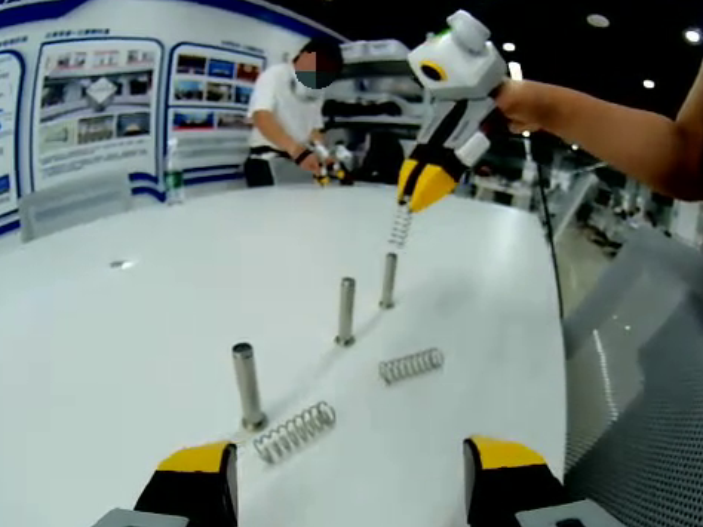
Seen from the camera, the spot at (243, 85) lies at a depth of 88.7in.
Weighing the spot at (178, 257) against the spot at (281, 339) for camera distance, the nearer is the spot at (281, 339).
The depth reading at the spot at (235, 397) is 7.5in.
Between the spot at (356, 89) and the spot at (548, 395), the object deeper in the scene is the spot at (356, 89).
